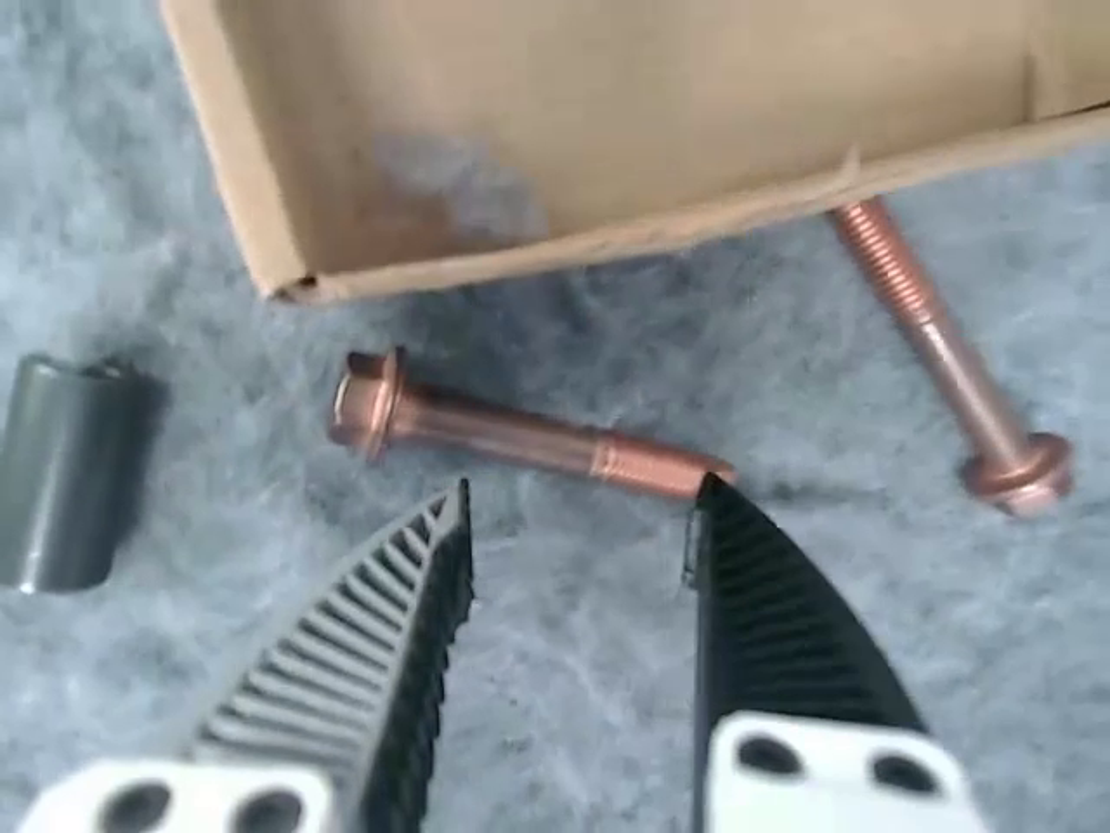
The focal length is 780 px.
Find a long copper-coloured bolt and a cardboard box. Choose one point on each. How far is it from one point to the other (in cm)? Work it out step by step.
Long copper-coloured bolt: at (1018, 469), depth ~ 15.1 cm
Cardboard box: at (611, 129), depth ~ 13.8 cm
Gap across the image ~ 9.9 cm
Depth gap = 15.1 - 13.8 = 1.3 cm
Distance = sqrt(gap across the image**2 + depth gap**2) = sqrt(9.9**2 + 1.3**2) = 10.0 cm
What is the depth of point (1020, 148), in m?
0.115
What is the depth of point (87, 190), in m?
0.123
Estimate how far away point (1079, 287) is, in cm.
16.0
